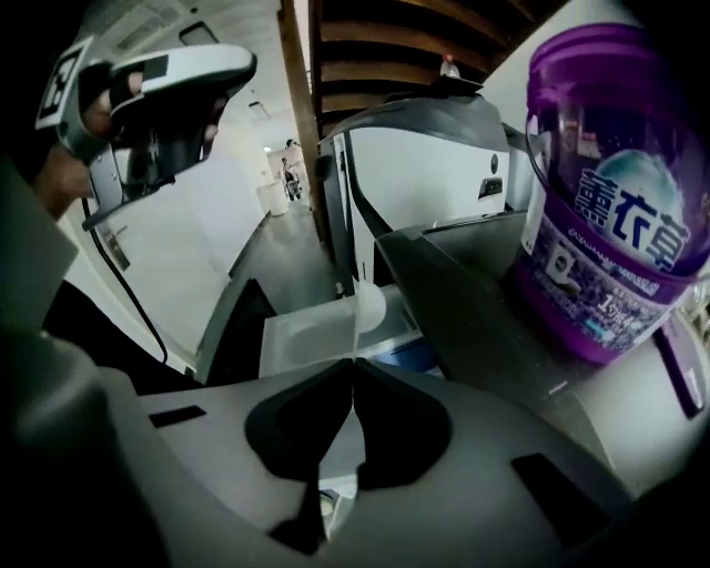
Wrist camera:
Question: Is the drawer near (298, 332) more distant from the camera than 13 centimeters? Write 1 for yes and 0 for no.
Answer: 1

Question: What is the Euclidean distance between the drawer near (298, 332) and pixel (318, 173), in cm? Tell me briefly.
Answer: Straight-line distance, the drawer near (298, 332) to pixel (318, 173): 67.8 centimeters.

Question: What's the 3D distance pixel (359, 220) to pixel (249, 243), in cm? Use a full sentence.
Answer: A string stretched from pixel (359, 220) to pixel (249, 243) would measure 246.4 centimeters.

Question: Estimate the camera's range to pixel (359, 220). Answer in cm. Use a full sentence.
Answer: The estimated depth of pixel (359, 220) from the camera is 51.4 centimeters.

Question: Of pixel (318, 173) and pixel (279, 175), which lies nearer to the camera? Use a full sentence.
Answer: The nearer to the camera, of pixel (318, 173) and pixel (279, 175), is pixel (318, 173).

